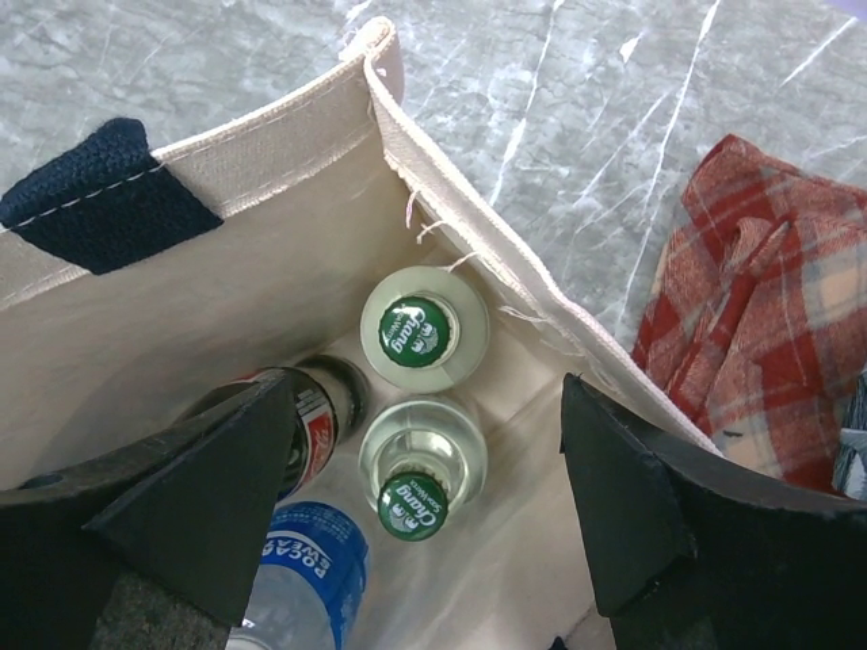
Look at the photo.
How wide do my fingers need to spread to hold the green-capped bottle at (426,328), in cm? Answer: Around 5.9 centimetres across.
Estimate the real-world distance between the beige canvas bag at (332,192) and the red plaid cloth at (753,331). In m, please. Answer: Roughly 0.290 metres in a straight line.
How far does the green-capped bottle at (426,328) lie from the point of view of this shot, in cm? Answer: 19.9 centimetres, roughly.
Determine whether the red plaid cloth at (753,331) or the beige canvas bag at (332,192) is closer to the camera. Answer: It looks like the beige canvas bag is nearer.
